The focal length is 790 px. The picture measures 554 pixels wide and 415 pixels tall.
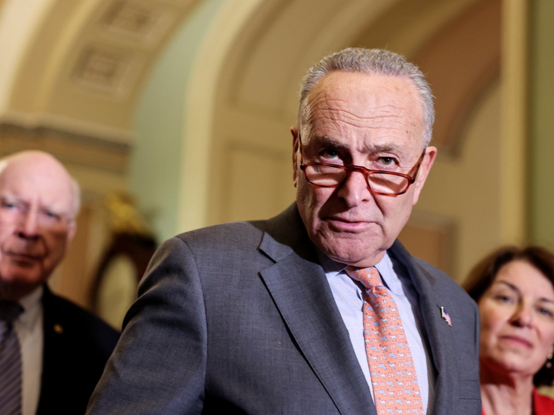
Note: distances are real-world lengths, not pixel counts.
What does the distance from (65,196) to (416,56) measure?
5067 mm

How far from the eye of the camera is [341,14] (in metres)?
6.71

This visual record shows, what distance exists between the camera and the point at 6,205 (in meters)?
2.58

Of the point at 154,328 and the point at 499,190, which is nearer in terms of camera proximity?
the point at 154,328

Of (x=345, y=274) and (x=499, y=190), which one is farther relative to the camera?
(x=499, y=190)

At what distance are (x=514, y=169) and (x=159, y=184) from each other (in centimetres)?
424

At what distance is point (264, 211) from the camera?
23.3 ft

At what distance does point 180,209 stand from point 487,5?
10.3ft

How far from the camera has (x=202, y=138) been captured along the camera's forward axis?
695 centimetres

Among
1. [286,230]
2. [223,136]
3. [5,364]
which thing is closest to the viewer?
[286,230]

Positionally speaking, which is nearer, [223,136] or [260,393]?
[260,393]

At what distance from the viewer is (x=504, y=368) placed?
245 centimetres

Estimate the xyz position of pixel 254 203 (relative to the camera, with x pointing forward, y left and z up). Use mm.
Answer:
(7051, 202, 39)

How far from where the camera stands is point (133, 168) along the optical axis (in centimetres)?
783

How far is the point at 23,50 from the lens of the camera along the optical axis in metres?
7.28

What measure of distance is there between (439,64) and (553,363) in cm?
502

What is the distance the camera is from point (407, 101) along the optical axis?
1586mm

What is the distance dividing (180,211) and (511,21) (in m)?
3.81

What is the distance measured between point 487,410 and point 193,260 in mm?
1358

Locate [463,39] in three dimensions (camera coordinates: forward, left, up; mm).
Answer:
(7084, -1672, 1504)

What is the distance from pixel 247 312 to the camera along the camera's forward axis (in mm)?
1482

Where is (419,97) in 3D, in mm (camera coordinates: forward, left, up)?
(1629, -293, 227)

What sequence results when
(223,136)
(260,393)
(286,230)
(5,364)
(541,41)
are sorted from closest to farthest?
1. (260,393)
2. (286,230)
3. (5,364)
4. (541,41)
5. (223,136)
